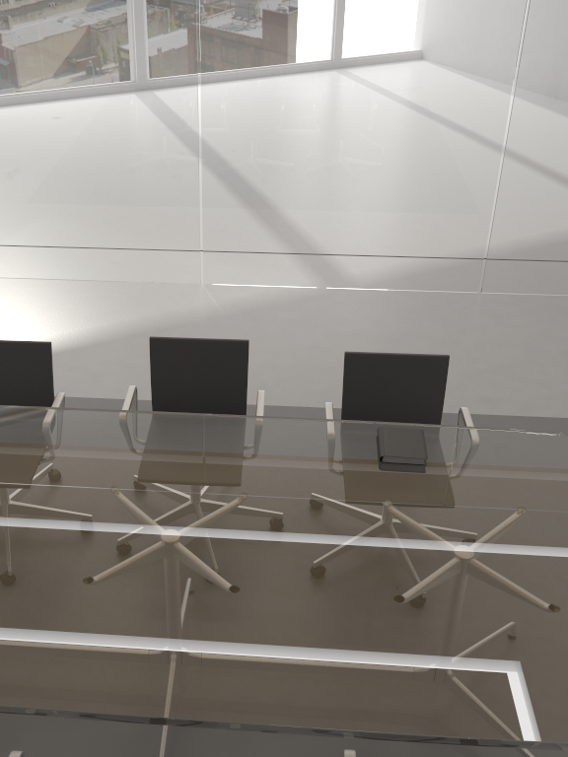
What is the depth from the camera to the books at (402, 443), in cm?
310.4
